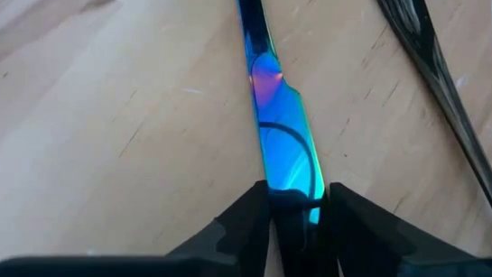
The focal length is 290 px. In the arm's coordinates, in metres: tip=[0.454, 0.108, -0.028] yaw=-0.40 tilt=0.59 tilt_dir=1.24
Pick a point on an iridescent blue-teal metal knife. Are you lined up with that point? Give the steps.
Iridescent blue-teal metal knife: pixel (279, 138)
Where the gripper would land: (301, 195)
Offset right in the image ≈ -0.009 m
Offset up in the image ≈ 0.018 m
Image right, in the arm's axes = (cos(yaw), sin(yaw)) = (cos(-0.40), sin(-0.40)) = (0.921, -0.389)
Image up, in the arm's axes = (-sin(yaw), cos(yaw)) = (0.389, 0.921)
Move = offset right * image right + offset up * image up = -0.009 * (0.921, -0.389) + 0.018 * (0.389, 0.921) = (-0.001, 0.020) m
Target = tip + move = (0.454, 0.108) + (-0.001, 0.020) = (0.453, 0.128) m
Length of the move = sqrt((-0.001)^2 + 0.020^2) = 0.02002 m
Lined up (within 0.02 m)? 0.02002 >= 0.02, so no
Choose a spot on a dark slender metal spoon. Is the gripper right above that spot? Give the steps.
Dark slender metal spoon: pixel (446, 85)
Where the gripper would land: (301, 195)
Offset right in the image ≈ 0.047 m
Offset up in the image ≈ 0.035 m
Image right, in the arm's axes = (cos(yaw), sin(yaw)) = (cos(-0.40), sin(-0.40)) = (0.921, -0.389)
Image up, in the arm's axes = (-sin(yaw), cos(yaw)) = (0.389, 0.921)
Move = offset right * image right + offset up * image up = 0.047 * (0.921, -0.389) + 0.035 * (0.389, 0.921) = (0.057, 0.014) m
Target = tip + move = (0.454, 0.108) + (0.057, 0.014) = (0.511, 0.122) m
Length of the move = sqrt(0.057^2 + 0.014^2) = 0.059 m
Lined up (within 0.02 m)? 0.059 >= 0.02, so no
